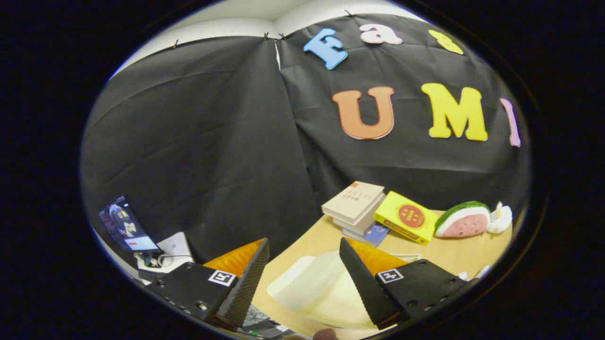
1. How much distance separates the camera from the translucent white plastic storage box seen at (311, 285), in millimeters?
340 mm
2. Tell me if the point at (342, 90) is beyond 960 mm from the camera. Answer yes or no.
no
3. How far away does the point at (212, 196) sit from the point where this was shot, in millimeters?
714 mm
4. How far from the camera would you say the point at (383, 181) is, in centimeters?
75.6 cm
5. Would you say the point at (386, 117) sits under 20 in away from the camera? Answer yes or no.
no
